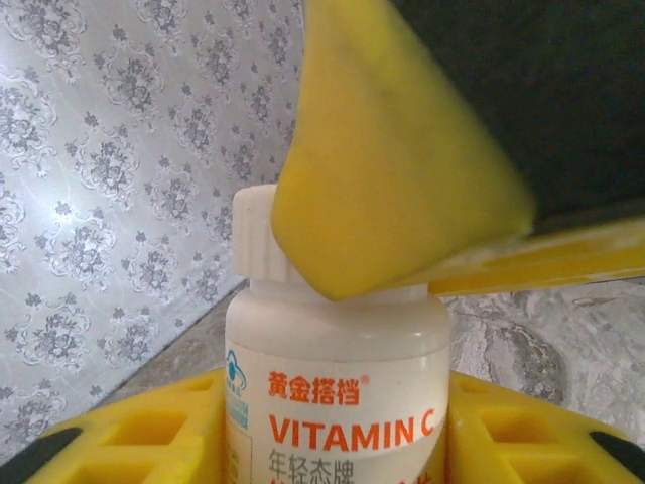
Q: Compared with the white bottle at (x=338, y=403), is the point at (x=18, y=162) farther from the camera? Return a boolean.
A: True
